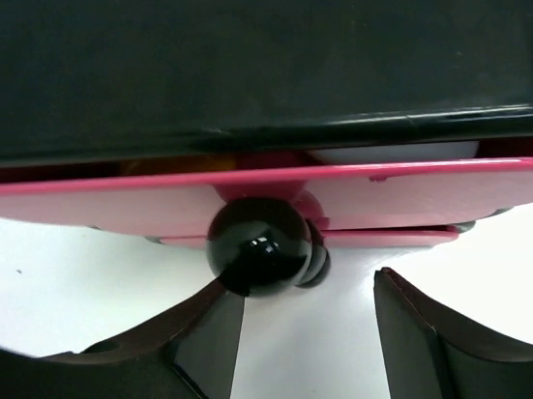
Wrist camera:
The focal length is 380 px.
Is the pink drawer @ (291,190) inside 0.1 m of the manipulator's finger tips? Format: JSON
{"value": true}
